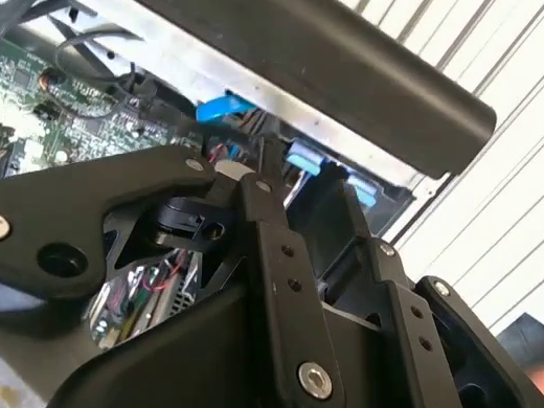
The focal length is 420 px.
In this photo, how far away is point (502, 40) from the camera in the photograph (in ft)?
0.98

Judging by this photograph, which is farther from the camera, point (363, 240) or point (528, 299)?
point (528, 299)

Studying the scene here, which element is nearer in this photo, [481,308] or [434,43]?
[434,43]

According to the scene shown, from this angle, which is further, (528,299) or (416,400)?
(528,299)

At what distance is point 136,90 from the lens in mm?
313

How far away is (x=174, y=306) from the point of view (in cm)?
30.8

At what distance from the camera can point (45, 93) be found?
0.32 meters

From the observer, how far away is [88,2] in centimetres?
15.1

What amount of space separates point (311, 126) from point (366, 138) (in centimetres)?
2.4

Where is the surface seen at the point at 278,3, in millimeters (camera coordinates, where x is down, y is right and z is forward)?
(-73, 3, 149)

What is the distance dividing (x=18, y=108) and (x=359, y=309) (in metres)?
0.33

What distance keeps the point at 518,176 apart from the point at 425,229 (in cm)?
9.4

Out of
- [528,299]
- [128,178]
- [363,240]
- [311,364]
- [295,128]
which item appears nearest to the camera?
[311,364]

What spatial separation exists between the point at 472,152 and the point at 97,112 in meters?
0.28

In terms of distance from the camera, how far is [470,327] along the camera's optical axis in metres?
0.10

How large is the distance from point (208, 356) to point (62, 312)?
25 millimetres

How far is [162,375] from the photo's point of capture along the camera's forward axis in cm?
6.4

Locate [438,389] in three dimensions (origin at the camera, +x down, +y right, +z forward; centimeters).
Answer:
(3.4, 3.1, 7.5)

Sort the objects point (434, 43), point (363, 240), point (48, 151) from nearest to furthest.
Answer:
point (363, 240), point (434, 43), point (48, 151)

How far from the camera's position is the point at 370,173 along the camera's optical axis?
194 mm

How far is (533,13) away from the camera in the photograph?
0.944ft

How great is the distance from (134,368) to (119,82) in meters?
0.29

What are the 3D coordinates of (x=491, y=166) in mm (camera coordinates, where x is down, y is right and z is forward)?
(-33, 193, 354)
